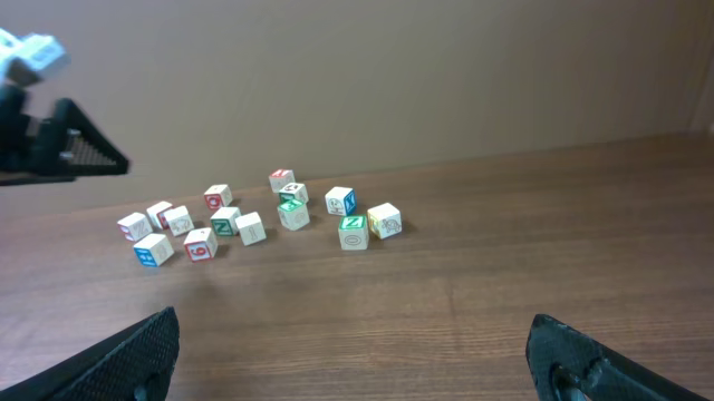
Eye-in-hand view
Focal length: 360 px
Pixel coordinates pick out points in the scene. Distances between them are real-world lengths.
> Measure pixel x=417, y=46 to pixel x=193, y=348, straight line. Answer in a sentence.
As the crow flies, pixel x=417, y=46 to pixel x=193, y=348 is 48.5 cm.
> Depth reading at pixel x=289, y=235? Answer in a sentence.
Looking through the camera, pixel x=289, y=235 is about 48.7 cm away.
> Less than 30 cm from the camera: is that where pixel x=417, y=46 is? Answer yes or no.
no
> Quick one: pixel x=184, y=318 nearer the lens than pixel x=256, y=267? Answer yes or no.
yes
